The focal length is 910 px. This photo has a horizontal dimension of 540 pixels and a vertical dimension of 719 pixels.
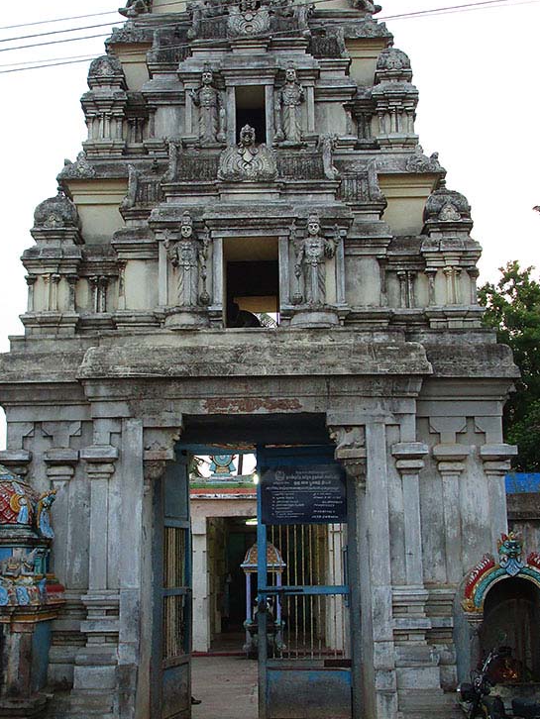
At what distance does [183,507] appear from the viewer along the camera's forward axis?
495 inches

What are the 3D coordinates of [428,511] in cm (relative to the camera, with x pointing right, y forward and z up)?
(183, 1048, -176)

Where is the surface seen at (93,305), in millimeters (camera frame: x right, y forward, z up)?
(-2266, 11611, 695)

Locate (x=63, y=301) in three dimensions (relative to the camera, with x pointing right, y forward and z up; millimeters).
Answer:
(-2619, 11484, 738)

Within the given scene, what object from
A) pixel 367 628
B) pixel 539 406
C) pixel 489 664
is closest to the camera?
pixel 489 664

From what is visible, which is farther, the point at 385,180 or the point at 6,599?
the point at 385,180

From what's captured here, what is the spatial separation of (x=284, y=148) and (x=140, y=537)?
543 cm

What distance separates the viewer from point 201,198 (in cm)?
1166

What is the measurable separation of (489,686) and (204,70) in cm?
860

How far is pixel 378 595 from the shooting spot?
1007 cm

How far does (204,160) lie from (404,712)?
7.13 meters

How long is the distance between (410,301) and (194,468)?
11781 mm

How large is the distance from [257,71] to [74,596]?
729 centimetres

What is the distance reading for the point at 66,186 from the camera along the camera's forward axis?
12605 mm

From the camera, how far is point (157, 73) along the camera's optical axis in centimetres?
1317

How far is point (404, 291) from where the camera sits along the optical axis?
1160 centimetres

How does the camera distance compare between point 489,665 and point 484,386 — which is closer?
point 489,665

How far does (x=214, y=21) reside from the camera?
13.2m

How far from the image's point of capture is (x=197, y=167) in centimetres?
1184

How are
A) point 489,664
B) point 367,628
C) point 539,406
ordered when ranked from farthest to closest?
point 539,406 > point 367,628 > point 489,664

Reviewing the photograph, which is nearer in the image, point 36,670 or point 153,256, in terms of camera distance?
point 36,670

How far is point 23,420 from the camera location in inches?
428

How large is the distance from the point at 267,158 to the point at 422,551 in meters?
5.26
